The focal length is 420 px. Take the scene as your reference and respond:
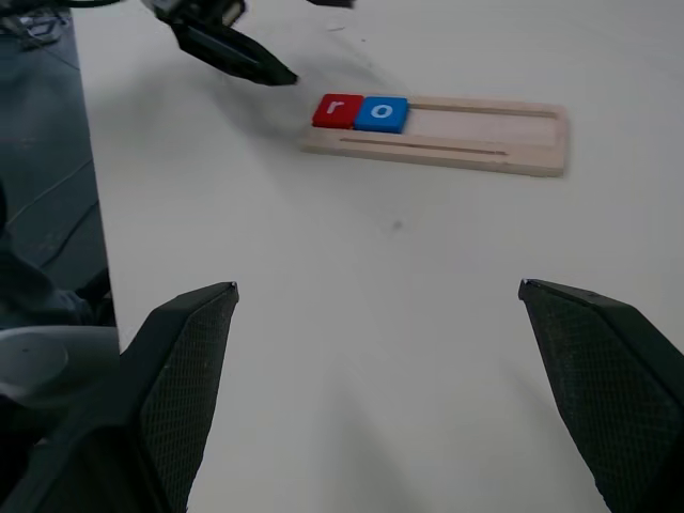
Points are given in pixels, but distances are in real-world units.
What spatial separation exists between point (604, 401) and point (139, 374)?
0.075 m

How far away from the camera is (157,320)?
73 mm

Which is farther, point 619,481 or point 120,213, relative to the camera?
point 120,213

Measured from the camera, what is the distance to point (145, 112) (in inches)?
13.44

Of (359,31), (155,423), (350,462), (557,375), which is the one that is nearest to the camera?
(155,423)

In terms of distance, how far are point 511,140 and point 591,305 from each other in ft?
0.676

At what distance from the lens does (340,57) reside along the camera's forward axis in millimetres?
342

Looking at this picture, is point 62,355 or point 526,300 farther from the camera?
point 62,355

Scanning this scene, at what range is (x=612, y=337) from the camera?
0.228 ft

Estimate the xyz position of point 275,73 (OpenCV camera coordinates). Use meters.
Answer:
(-0.038, -0.114, 0.262)

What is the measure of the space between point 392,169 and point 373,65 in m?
0.116

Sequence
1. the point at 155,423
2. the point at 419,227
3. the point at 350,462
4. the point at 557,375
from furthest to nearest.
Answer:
the point at 419,227 > the point at 350,462 > the point at 557,375 > the point at 155,423

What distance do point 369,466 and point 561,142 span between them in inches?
8.27

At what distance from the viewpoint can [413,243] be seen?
0.733 feet

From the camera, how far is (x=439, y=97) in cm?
28.8

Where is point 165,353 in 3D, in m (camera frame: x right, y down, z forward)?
(-0.026, 0.015, 0.065)

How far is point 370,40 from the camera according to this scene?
349mm

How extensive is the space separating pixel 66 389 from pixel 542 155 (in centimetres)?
45.4

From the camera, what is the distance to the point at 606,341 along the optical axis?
0.071m

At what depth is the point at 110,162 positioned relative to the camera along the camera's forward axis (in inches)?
12.24

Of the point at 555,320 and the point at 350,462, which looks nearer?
the point at 555,320

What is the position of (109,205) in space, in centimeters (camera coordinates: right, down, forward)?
(-15.4, -3.4, 28.5)
